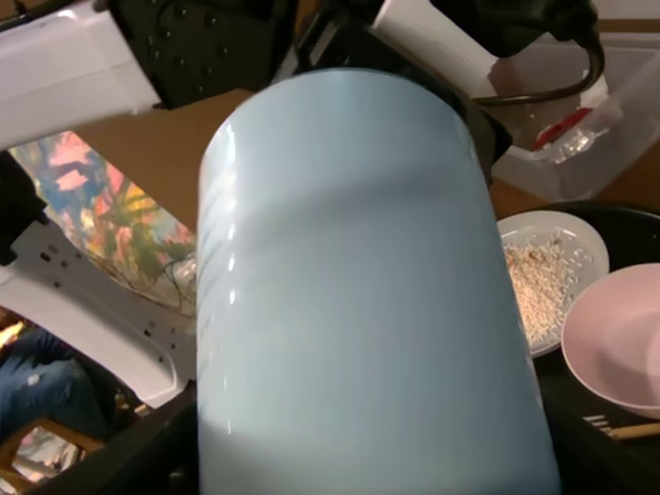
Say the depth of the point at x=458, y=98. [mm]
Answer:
167 millimetres
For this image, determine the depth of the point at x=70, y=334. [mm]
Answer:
391 millimetres
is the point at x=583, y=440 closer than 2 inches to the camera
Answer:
no
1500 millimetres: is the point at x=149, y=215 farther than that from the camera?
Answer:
yes
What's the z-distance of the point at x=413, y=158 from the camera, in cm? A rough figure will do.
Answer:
9 centimetres
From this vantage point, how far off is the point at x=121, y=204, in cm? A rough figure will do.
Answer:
267 centimetres
